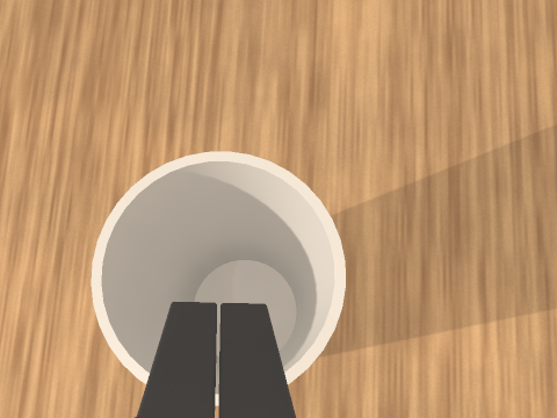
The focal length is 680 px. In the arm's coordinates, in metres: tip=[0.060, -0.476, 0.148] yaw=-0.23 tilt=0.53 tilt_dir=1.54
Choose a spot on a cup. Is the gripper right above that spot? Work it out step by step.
Cup: pixel (218, 257)
Going straight down, the gripper lands at: (258, 358)
Gap right in the image ≈ -0.016 m
Gap up in the image ≈ 0.040 m
Image right, in the arm's axes = (cos(yaw), sin(yaw)) = (cos(-0.23), sin(-0.23)) = (0.974, -0.228)
Image up, in the arm's axes = (-sin(yaw), cos(yaw)) = (0.228, 0.974)
Move = gap right × image right + gap up × image up = -0.016 × (0.974, -0.228) + 0.040 × (0.228, 0.974) = (-0.006, 0.043) m
New position = tip + move = (0.060, -0.476) + (-0.006, 0.043) = (0.054, -0.433) m
Length of the move = √((-0.006)² + 0.043²) = 0.043 m
Lined up (within 0.02 m)? 0.043 ≥ 0.02, so no
